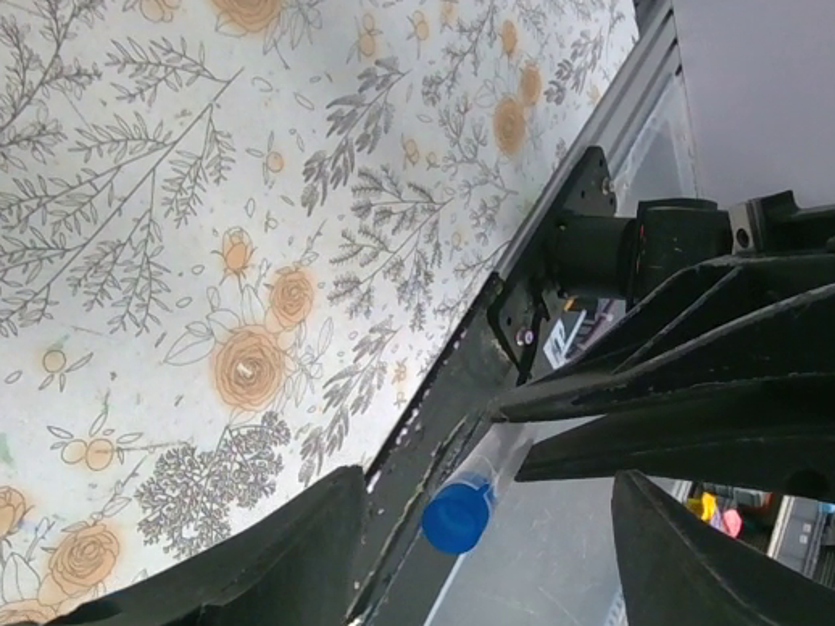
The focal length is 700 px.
Q: As pictured, are the gripper fingers to the right or the left of the floral table cover seen at (x=174, y=199)?
A: Right.
Q: Versus the blue cap seen at (x=453, y=521), is the floral table cover seen at (x=174, y=199) further right or further left in the image?
A: Left.
Q: Would carrying the blue cap seen at (x=453, y=521) to the floral table cover seen at (x=174, y=199) move it farther from the camera or closer to the camera?
A: Farther.
Q: Compared to the blue cap seen at (x=453, y=521), which way vertically is the floral table cover seen at (x=174, y=199) in the image, down or up?
A: Up.
